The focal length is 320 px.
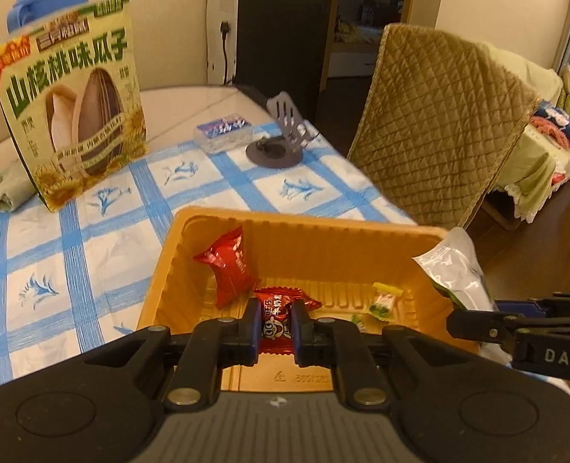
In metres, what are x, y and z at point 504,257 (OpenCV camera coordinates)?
(1.206, 0.144, 1.437)

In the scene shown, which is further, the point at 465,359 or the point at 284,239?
the point at 284,239

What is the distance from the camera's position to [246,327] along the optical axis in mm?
102

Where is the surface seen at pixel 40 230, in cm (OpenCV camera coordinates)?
(-32.3, 0.0, 32.9)

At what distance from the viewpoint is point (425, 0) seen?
1.34 meters

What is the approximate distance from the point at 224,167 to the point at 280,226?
0.20 metres

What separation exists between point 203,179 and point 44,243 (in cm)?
23.5

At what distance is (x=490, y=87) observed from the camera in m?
0.54

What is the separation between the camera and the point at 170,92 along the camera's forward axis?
2.088ft

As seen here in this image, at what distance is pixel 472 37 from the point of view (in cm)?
147.4

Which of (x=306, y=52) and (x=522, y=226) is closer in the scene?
(x=306, y=52)

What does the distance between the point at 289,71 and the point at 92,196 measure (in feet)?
2.28

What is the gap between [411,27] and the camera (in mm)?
624

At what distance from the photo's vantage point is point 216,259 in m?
0.27

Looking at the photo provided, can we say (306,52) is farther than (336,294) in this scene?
Yes

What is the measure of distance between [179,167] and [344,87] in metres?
2.86

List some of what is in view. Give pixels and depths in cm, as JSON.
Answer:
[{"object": "blue-checked cloth", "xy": [52, 266], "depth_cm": 29.7}, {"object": "red candy", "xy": [279, 320], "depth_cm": 13.7}]

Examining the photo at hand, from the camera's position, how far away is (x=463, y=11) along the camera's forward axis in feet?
4.35
